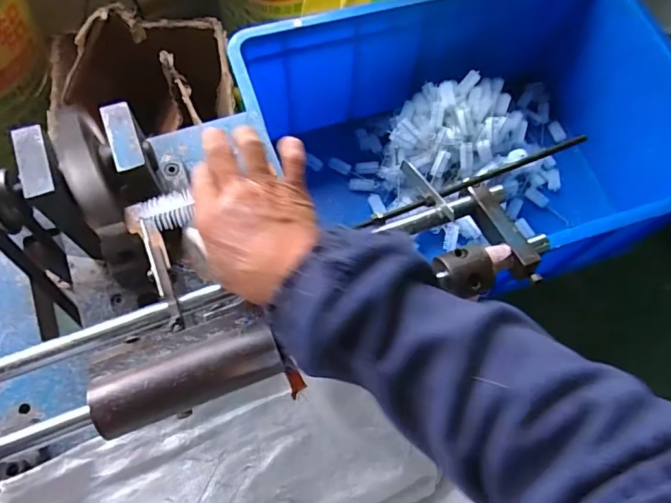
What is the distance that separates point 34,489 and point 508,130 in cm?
77.1

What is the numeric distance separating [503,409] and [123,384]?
0.752 ft

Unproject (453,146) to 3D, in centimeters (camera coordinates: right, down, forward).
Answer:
(18.3, -16.2, 75.9)

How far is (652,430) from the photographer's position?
0.708ft

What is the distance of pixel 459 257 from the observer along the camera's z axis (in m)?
0.360

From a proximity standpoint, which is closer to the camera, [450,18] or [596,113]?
[450,18]

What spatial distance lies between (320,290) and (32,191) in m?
0.231

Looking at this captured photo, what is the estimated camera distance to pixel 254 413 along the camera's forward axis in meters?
0.417

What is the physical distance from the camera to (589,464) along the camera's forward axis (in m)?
0.218

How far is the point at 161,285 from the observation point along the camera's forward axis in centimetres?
34.5

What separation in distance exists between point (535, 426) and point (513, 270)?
16.0 cm

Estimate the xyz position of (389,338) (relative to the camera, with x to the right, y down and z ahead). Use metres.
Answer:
(0.030, 0.047, 0.264)

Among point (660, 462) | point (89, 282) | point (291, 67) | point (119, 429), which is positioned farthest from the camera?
point (291, 67)

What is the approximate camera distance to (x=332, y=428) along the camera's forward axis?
1.349 ft

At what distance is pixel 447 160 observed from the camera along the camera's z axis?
77.1cm

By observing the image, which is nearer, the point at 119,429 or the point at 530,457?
the point at 530,457

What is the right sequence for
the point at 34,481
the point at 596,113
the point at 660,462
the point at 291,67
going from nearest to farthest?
1. the point at 660,462
2. the point at 34,481
3. the point at 291,67
4. the point at 596,113

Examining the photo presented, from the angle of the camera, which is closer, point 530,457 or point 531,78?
point 530,457

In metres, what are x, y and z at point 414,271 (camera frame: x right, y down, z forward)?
(0.046, 0.012, 0.283)

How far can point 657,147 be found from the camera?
0.725 m

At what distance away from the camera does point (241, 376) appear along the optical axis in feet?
1.070

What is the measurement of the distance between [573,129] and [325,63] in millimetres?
469

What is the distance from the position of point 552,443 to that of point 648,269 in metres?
0.964
